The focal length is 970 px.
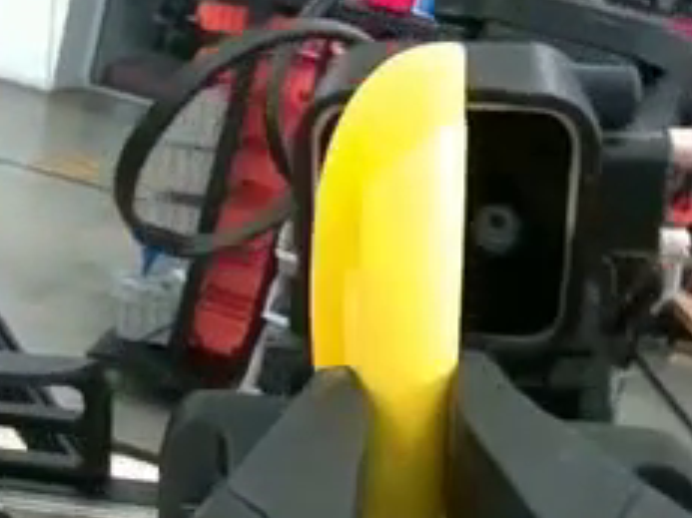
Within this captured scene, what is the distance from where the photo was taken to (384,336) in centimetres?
9.8

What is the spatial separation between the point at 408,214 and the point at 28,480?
11.3 cm

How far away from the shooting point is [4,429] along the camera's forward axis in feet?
0.59

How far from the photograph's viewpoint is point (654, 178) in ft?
0.55

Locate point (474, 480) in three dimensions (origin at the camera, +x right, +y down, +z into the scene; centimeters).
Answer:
(1.1, 2.0, 8.8)

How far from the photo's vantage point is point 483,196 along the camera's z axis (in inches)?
6.67

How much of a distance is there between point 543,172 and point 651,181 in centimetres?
1.9

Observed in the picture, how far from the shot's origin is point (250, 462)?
0.261ft

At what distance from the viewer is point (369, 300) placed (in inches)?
3.88

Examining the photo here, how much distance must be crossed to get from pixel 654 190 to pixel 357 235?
0.286 ft

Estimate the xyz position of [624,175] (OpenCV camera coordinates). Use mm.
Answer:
(47, -14, 168)

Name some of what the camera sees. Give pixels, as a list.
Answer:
- yellow marker (378,480)

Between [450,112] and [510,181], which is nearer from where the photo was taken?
[450,112]

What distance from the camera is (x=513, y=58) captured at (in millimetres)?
165

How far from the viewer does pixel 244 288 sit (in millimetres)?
2492
